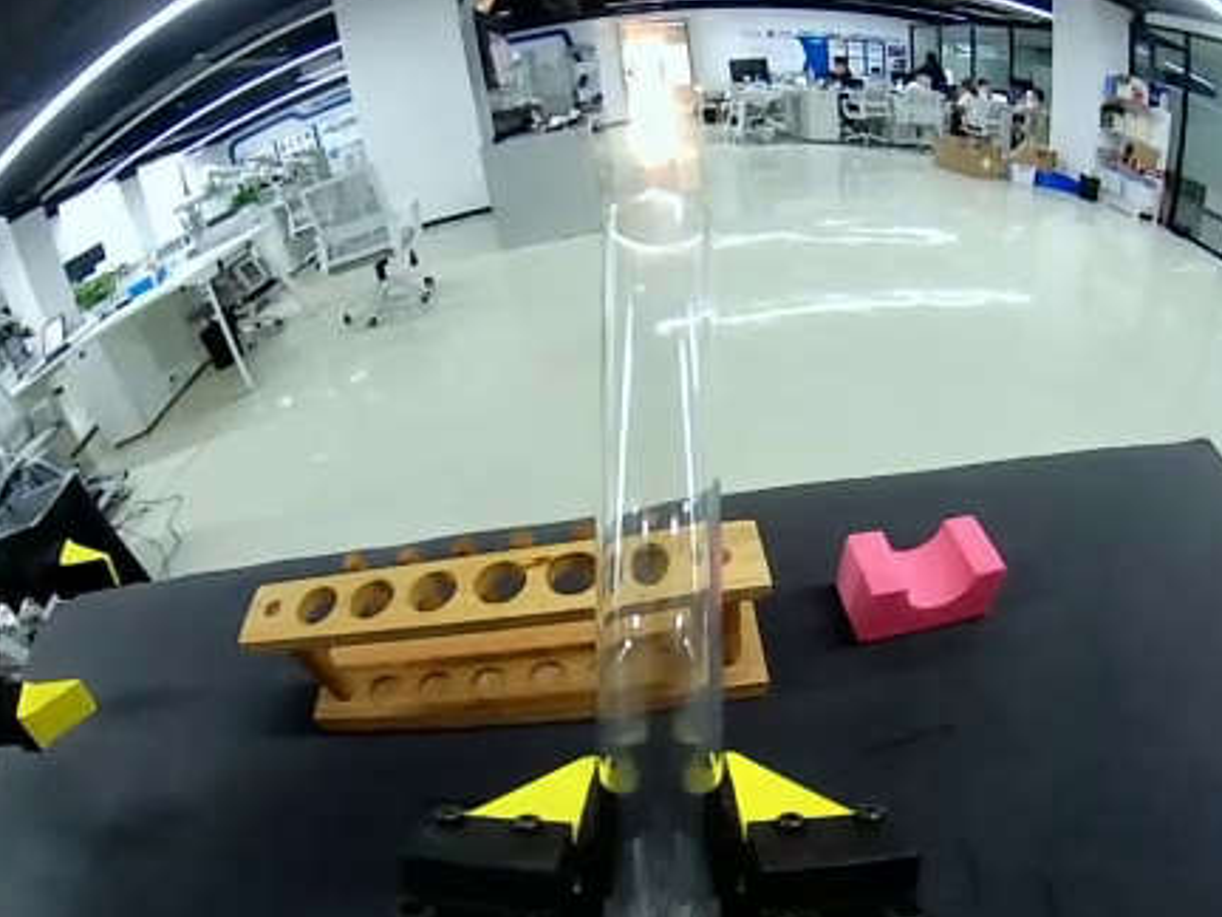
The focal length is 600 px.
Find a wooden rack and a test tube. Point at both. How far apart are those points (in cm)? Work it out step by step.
Wooden rack: at (425, 615), depth ≈ 22.2 cm
Test tube: at (660, 663), depth ≈ 9.4 cm
Offset across the image ≈ 9.7 cm
Depth offset = 22.2 - 9.4 = 12.8 cm
Total distance = √(offset across the image² + depth offset²) = √(9.7² + 12.8²) = 16.1 cm
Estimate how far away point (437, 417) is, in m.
2.058
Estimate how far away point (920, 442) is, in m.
1.764
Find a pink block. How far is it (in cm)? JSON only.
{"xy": [943, 581], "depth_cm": 29.0}
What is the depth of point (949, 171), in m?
4.512
